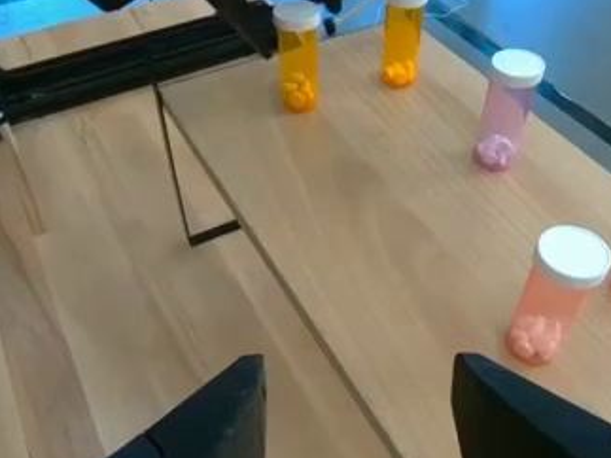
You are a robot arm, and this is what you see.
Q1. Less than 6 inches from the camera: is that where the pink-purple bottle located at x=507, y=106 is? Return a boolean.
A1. false

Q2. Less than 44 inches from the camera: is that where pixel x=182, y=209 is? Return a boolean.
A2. true

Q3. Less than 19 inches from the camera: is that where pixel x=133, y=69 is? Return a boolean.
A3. false

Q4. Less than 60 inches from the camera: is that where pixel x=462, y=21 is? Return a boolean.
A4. false

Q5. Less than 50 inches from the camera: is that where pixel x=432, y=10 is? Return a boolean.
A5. false

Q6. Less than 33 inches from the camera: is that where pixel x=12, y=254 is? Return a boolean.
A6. true

